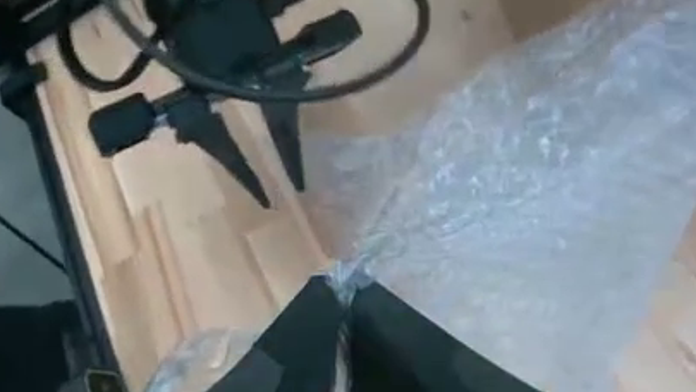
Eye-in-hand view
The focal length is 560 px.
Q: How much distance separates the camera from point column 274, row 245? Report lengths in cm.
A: 46.0 cm
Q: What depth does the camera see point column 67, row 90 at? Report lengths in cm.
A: 57.2 cm
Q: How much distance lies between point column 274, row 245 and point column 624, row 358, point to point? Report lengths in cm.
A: 26.0 cm
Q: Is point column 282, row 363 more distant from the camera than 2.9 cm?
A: yes
